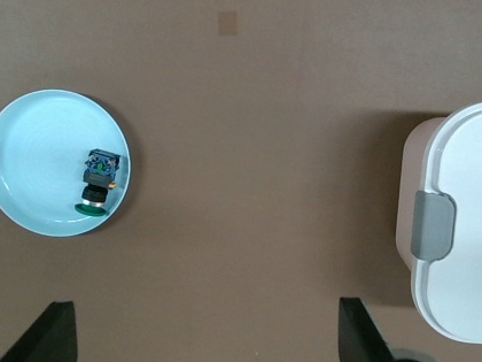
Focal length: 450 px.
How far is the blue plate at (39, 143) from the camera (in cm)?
56.4
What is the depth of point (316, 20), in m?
0.54
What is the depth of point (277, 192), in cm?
56.5
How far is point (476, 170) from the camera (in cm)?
40.6
